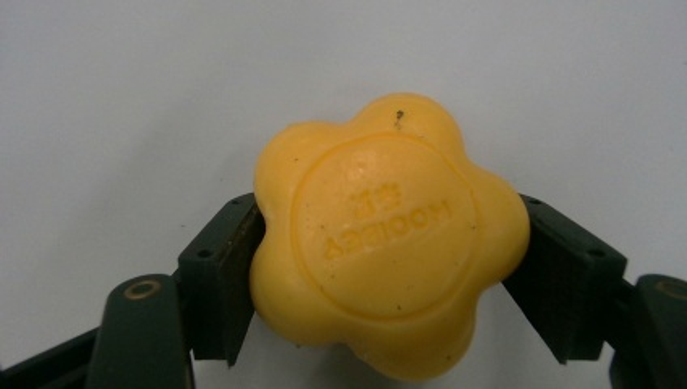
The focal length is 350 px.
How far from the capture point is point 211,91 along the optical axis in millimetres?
118

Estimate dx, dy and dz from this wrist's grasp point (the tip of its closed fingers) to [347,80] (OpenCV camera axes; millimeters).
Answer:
(-8, -46, 4)

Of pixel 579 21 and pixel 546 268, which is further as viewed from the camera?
pixel 579 21

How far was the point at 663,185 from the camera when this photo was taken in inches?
4.26

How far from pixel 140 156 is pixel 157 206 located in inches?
0.72

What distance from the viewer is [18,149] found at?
0.378ft

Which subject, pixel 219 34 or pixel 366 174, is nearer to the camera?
pixel 366 174

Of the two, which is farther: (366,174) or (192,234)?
(192,234)

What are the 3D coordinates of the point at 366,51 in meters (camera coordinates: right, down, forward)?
(0.008, -0.049, 0.119)

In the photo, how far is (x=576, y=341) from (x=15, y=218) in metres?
0.157

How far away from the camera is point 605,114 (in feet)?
0.371

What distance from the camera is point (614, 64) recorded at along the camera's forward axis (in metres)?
0.116

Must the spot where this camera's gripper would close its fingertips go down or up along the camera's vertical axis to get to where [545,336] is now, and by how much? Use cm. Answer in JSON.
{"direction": "down", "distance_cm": 2.3}

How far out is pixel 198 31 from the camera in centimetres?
12.2

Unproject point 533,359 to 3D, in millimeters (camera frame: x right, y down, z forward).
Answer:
(55, 47, 101)

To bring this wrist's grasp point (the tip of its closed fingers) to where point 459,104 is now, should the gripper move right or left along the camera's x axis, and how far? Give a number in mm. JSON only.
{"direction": "right", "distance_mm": 28}

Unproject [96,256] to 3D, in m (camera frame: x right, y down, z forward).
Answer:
(-0.076, 0.019, 0.108)

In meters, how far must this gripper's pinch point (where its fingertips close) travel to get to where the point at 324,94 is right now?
0.044

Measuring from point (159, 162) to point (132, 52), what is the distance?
0.139 ft

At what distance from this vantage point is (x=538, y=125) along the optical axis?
4.44 inches

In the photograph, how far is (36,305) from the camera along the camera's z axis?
105 mm

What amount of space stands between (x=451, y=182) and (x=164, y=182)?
8.9cm

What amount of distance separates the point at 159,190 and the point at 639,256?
0.148 m

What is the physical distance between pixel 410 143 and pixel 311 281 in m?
0.033

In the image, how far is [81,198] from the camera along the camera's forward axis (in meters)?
0.112
